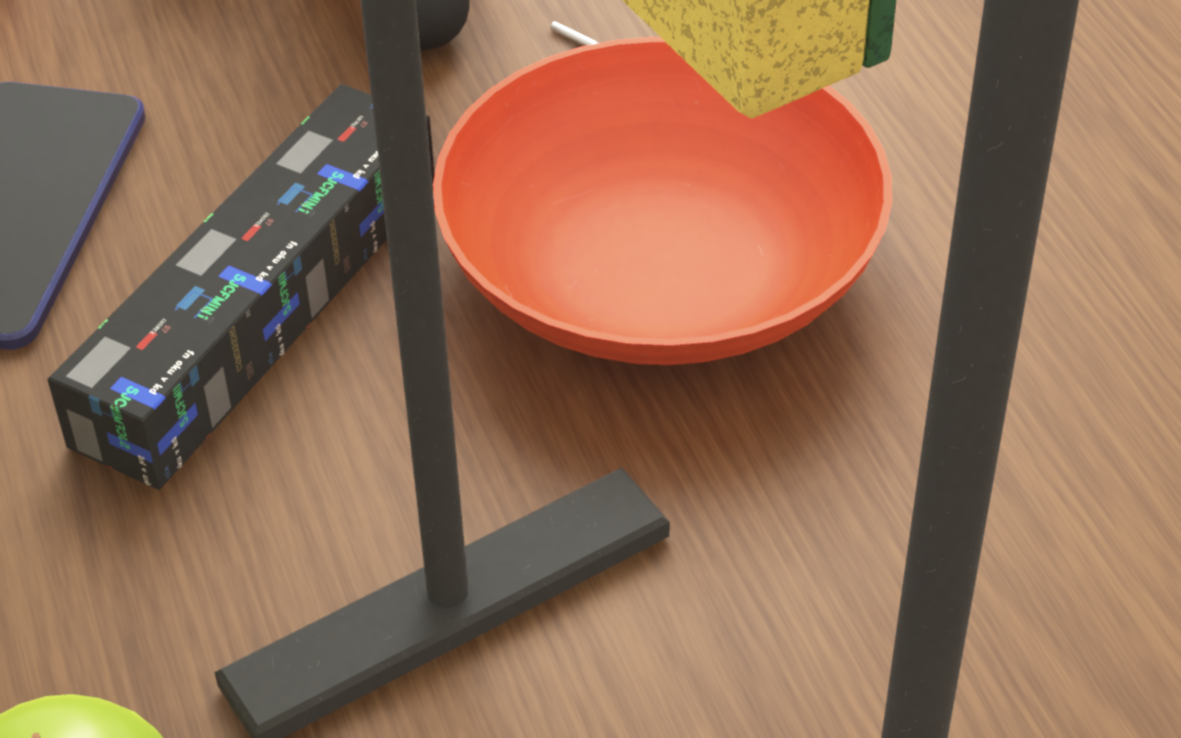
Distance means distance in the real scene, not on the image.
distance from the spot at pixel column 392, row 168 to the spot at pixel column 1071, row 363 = 0.332 meters
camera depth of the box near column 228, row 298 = 0.811 meters
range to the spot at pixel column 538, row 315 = 0.796 meters
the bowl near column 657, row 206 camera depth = 0.892 meters
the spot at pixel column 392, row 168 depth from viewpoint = 0.605 meters
